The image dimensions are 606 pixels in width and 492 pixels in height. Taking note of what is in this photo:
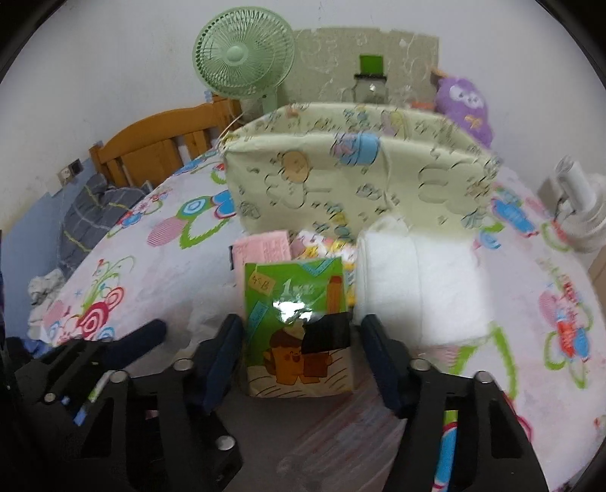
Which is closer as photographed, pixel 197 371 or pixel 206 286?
pixel 197 371

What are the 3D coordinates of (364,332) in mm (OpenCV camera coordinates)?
(29, 33, 100)

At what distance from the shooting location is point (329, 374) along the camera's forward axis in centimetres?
10.0

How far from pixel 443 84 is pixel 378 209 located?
513 mm

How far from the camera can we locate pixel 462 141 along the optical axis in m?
0.140

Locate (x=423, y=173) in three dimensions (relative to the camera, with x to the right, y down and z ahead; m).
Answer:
(0.072, -0.051, 0.118)

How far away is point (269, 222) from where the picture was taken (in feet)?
0.595

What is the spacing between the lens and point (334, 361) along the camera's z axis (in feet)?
0.331

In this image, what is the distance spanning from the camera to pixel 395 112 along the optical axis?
20.7 cm

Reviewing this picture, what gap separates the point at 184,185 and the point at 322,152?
29.7 cm

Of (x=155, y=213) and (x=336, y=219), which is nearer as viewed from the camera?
(x=336, y=219)

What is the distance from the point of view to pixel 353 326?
11.3 cm

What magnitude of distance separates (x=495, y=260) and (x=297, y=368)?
20.0cm

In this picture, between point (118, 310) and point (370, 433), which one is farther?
point (118, 310)

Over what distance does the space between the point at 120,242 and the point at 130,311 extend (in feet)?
0.460

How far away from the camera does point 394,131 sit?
220mm

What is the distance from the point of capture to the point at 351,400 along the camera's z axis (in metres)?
0.109

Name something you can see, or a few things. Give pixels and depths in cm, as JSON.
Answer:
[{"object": "green tissue pack", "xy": [299, 321], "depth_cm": 10.6}]
